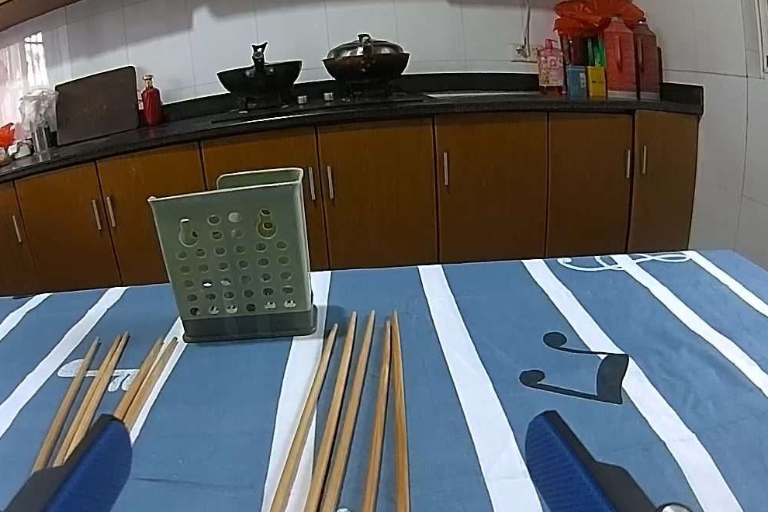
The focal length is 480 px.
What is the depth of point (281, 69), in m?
1.56
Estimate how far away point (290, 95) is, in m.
1.70
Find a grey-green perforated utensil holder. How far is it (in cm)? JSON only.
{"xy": [235, 241], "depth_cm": 40.7}
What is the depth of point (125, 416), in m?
0.34
